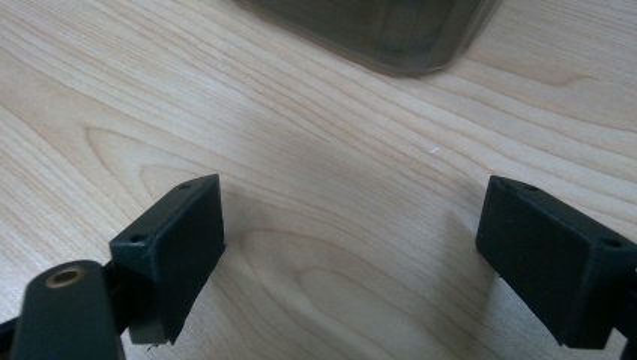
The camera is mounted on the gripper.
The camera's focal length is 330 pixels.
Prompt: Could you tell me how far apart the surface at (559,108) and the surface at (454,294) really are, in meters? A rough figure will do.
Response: Approx. 0.09 m

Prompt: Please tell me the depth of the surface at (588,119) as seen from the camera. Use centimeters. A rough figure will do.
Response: Approx. 12 cm

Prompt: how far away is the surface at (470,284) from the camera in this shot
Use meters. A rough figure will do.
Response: Approx. 0.10 m

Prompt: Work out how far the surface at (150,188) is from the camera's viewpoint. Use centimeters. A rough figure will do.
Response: Approx. 11 cm

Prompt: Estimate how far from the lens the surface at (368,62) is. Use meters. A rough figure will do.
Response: Approx. 0.14 m

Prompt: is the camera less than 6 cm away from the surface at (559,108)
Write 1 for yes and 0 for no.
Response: 0

